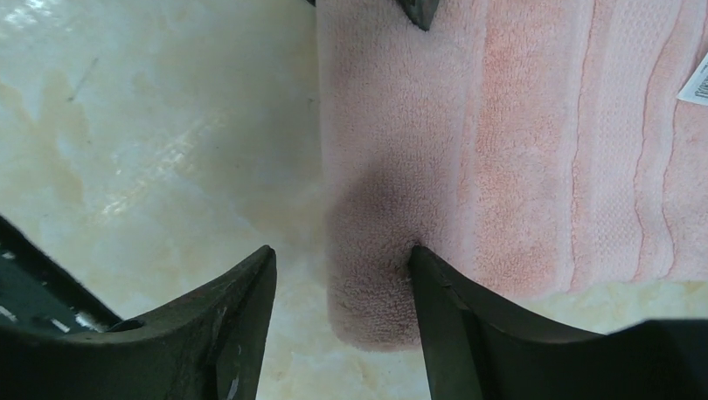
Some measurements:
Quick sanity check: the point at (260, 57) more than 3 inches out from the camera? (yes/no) yes
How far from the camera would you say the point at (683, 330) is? Roughly 0.033 meters.
